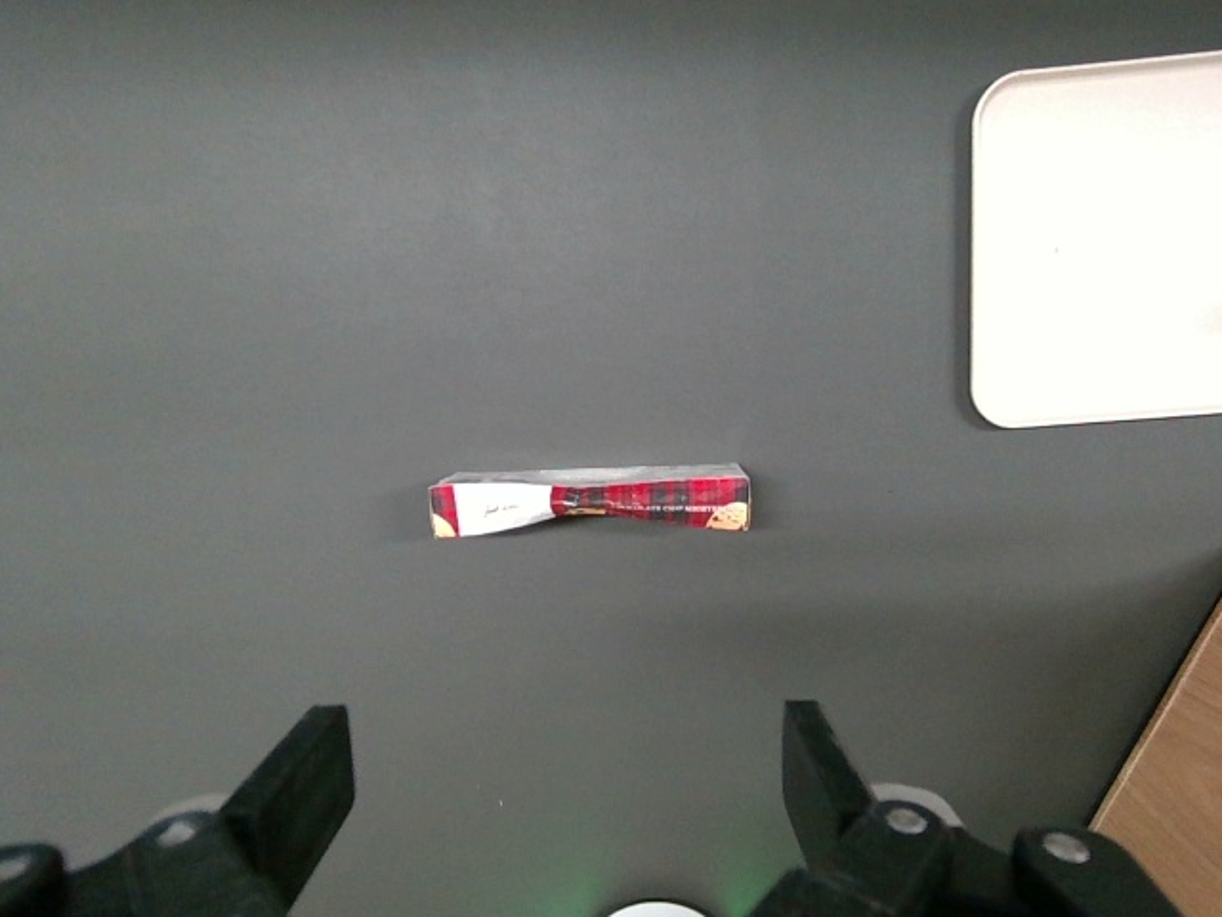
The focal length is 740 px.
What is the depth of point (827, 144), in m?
0.568
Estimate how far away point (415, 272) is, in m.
0.588
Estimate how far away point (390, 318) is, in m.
0.595
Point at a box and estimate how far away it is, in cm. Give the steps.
Position in the image: (589, 505)
Endpoints: (430, 505), (750, 496)
Span in pixels = √((750 − 430)² + (505 − 496)²) = 320 px
Physical span ≈ 23.3 cm
Distance = focal length × physical span ÷ span in pixels = 740 × 23.3 ÷ 320 = 53.9 cm
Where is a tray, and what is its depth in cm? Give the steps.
Position in the image: (1098, 239)
Endpoints: (1095, 63), (1095, 423)
Span in pixels = 423 − 63 = 360 px
Physical span ≈ 27.1 cm
Distance = focal length × physical span ÷ span in pixels = 740 × 27.1 ÷ 360 = 55.7 cm
